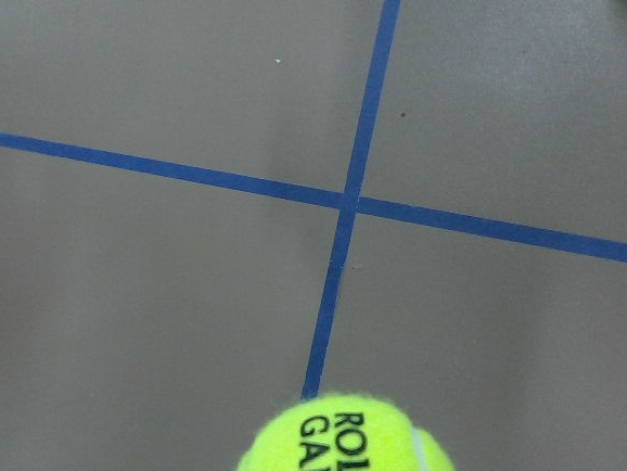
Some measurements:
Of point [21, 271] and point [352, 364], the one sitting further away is point [21, 271].
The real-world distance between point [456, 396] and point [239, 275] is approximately 0.151 metres.
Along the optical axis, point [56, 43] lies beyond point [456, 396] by 0.070 metres.
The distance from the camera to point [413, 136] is 0.302 metres.
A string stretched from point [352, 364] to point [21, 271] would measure 0.252 metres.
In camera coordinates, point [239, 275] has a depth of 0.324 metres.
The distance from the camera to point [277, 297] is 0.318 metres.
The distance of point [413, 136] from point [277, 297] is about 0.130 metres.
